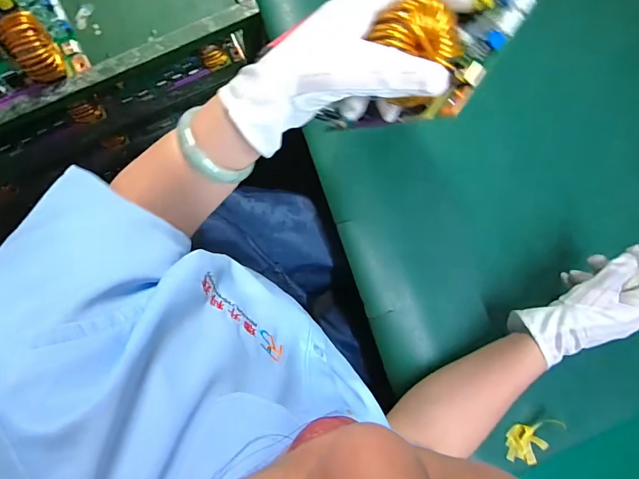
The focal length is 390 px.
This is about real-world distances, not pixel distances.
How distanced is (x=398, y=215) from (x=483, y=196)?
110 mm

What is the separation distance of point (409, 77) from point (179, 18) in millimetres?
360

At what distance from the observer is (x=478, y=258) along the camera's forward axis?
0.512 meters

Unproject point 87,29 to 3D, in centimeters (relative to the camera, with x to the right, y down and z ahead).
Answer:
(-27.6, -24.8, 46.2)

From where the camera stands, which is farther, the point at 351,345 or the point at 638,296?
the point at 351,345

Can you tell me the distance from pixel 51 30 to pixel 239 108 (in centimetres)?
34.5

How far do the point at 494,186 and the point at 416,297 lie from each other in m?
0.175

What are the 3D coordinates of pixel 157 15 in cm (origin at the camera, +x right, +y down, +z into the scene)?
(-19.5, -26.9, 47.1)

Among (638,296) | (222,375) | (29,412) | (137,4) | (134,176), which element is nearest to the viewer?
(29,412)

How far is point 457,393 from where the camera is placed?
453 mm

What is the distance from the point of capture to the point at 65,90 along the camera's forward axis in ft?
1.455

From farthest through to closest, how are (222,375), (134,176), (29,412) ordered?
1. (134,176)
2. (222,375)
3. (29,412)

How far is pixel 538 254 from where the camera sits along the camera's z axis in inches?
19.97

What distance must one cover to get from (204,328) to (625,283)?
17.37 inches

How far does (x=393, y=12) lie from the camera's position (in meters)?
0.257

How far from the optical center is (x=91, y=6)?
46.2 centimetres

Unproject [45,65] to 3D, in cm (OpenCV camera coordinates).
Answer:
(-29.5, -18.6, 41.6)

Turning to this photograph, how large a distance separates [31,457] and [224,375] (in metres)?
0.098

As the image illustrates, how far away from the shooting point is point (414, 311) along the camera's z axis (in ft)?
1.670

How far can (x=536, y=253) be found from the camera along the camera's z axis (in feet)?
1.667

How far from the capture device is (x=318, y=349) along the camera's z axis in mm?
358

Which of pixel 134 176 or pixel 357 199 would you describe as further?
pixel 357 199

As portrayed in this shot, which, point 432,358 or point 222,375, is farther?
point 432,358
